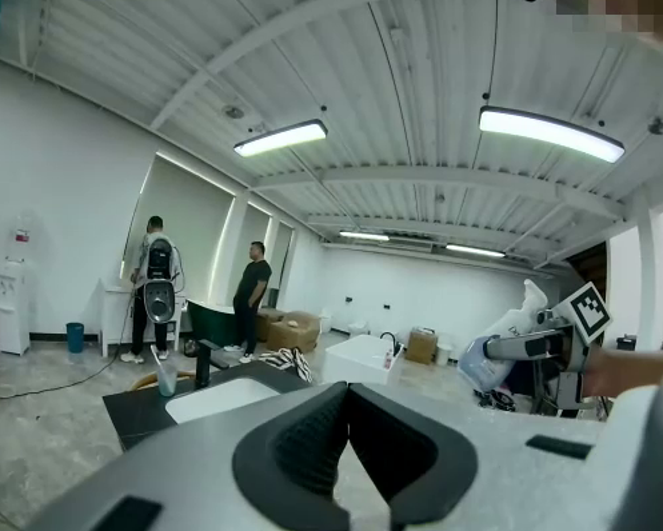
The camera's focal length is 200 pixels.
Looking at this photo, what's the depth of the spot at pixel x=499, y=276?
Around 384cm.
Give me the direct distance from the spot at pixel x=258, y=160 to the spot at pixel x=271, y=175.
Straight line: 42cm.
Of the spot at pixel x=258, y=160 and the spot at pixel x=490, y=283, which is a longer way from the camera?
It's the spot at pixel x=490, y=283.
Kindly provide the distance between the spot at pixel x=392, y=254 and the spot at pixel x=219, y=391.
Best guess: 466cm.
The spot at pixel x=271, y=175 vs the spot at pixel x=392, y=254: is the first one farther from the camera? True or false?
false
Does the spot at pixel x=219, y=391 lie farther from the camera than the spot at pixel x=466, y=248? True or false?
false
